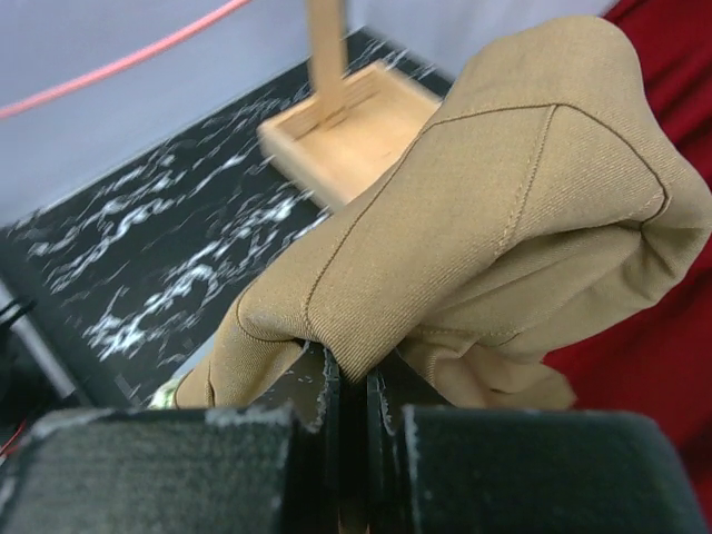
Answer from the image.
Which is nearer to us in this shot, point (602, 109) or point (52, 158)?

point (602, 109)

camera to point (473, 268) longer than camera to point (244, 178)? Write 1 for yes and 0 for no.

0

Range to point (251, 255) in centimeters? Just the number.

57.6

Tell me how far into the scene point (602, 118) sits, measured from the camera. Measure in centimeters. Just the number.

11.4

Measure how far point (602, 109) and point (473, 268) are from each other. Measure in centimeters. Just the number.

5.9

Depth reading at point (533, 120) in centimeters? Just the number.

11.5

